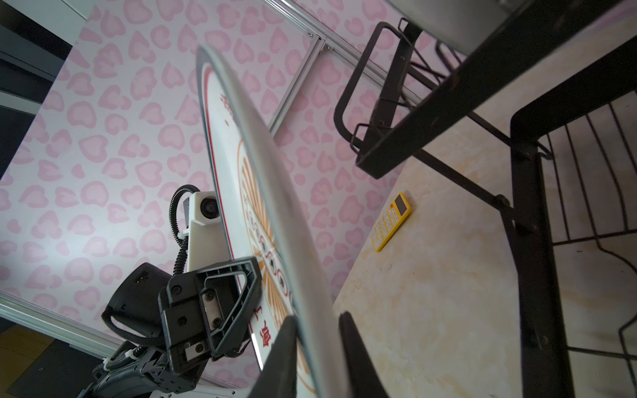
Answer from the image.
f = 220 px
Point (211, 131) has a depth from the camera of 5.5 inches.
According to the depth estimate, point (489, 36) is 3.0 inches from the camera.
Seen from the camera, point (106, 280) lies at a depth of 25.3 inches.
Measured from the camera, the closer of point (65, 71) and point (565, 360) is point (565, 360).
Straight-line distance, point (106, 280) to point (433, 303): 33.4 inches.
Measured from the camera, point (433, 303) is 13.7 inches away.
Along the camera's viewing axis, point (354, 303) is 21.6 inches out.
